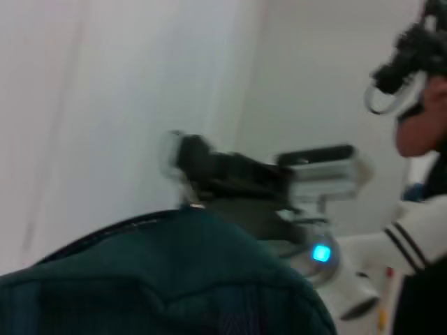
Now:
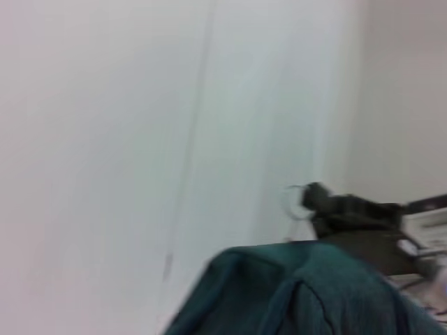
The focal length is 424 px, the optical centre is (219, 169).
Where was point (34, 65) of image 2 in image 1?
out of view
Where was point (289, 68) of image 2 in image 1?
[183, 27]
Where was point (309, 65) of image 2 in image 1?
[205, 26]
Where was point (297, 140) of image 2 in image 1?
[190, 106]
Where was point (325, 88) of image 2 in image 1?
[220, 54]
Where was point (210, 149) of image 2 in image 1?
[91, 109]
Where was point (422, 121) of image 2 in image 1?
[308, 94]
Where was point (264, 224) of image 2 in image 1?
[152, 192]
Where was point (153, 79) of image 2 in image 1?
[15, 17]
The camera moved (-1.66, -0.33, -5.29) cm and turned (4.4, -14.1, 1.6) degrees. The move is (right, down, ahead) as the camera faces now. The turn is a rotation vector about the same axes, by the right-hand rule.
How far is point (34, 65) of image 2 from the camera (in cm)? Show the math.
Match in image 1: out of view, so can't triangulate
Estimated depth: about 45.4 cm
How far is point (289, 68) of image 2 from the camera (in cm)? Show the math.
Match in image 1: (183, 27)
Lens distortion: small
Corrected for the turn = (183, 27) rotated by (-4.4, 14.1, -1.6) degrees = (284, 61)
Shift in y = 61 - 68 = -7 px, too small to triangulate
Estimated depth: about 98.7 cm
